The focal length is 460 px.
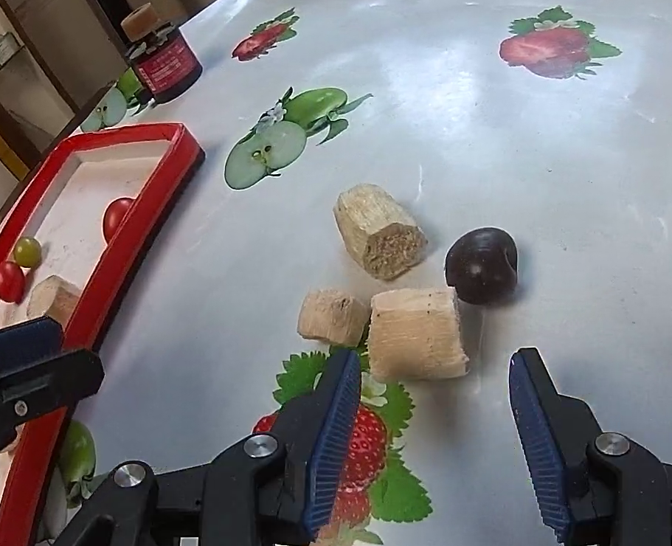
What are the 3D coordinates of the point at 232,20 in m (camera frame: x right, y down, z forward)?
(-0.133, -0.284, 0.460)

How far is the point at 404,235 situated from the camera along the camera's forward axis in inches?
6.88

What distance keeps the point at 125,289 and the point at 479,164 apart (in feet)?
0.702

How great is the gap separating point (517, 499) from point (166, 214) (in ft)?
0.827

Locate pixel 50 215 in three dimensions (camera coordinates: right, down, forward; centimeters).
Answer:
(-27.1, -4.6, 36.2)

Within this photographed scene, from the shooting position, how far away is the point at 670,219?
0.481 feet

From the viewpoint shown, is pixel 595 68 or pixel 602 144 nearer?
pixel 602 144

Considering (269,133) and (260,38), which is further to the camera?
(260,38)

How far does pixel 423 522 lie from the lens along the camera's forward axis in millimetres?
133

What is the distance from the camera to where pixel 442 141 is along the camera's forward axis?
219 millimetres

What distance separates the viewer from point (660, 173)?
0.519 ft

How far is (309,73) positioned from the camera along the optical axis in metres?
0.311

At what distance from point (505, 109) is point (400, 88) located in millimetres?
70

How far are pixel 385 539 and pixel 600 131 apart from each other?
0.199 m

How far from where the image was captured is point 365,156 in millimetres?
234

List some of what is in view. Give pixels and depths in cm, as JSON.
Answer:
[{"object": "table", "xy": [493, 119], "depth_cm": 21.3}]

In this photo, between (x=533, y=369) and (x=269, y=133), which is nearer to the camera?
(x=533, y=369)

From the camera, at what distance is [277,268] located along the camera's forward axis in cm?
21.6
